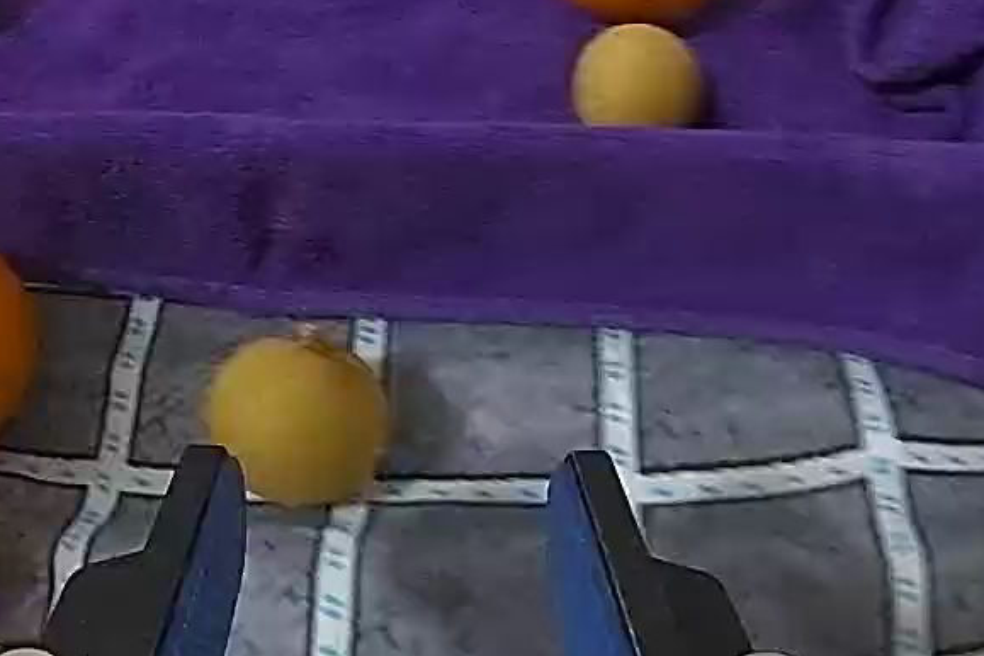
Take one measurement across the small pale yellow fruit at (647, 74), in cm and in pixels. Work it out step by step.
Real size ≈ 2.4 cm
Edge pixels: (573, 74), (701, 74)
Apparent size = 701 - 573 = 128 px
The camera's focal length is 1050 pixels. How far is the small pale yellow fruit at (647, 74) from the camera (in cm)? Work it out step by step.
Distance from the camera = focal length · real size / apparent size = 1050 · 2.4 / 128 = 19.7 cm
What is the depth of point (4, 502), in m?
0.166
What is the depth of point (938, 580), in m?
0.134
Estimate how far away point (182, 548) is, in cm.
9.4
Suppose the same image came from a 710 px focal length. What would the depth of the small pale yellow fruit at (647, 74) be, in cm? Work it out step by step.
Distance from the camera = focal length · real size / apparent size = 710 · 2.4 / 128 = 13.3 cm
